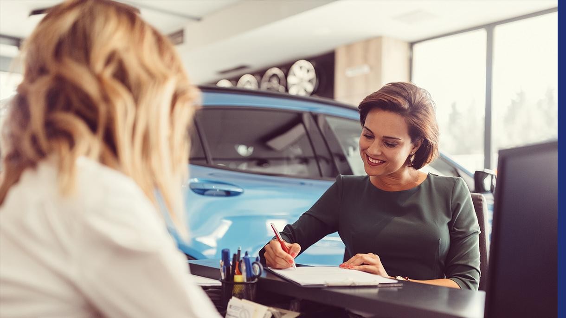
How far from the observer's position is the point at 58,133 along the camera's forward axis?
669 mm

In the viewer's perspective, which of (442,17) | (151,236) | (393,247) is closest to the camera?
(151,236)

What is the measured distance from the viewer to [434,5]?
5.89 m

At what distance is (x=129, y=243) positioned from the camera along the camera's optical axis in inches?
23.1

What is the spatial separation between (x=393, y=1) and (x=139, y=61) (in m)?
5.53

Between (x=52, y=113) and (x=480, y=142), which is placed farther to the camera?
(x=480, y=142)

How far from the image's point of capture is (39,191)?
0.62 m

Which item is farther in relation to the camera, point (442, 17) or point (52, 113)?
point (442, 17)

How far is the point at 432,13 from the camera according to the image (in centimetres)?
614

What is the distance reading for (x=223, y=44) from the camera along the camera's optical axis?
7918 millimetres

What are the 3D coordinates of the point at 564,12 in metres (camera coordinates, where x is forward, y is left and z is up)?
(0.88, -0.45, 0.23)

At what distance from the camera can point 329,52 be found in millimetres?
8148

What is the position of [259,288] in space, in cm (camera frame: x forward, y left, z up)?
(119, 5, -28)

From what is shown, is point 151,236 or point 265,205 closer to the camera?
point 151,236

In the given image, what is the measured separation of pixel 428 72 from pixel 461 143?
1070 millimetres

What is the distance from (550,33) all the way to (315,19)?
2.58 meters

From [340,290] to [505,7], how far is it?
567cm

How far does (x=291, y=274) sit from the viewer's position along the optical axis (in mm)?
1226

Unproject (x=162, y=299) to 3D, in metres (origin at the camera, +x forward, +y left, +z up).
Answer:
(0.62, 0.14, -0.16)

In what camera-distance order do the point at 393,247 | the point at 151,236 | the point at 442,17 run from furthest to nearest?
the point at 442,17 → the point at 393,247 → the point at 151,236

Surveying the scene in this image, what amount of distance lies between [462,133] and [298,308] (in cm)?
597

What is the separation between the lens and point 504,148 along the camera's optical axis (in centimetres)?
75

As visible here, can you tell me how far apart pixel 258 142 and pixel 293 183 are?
29 centimetres
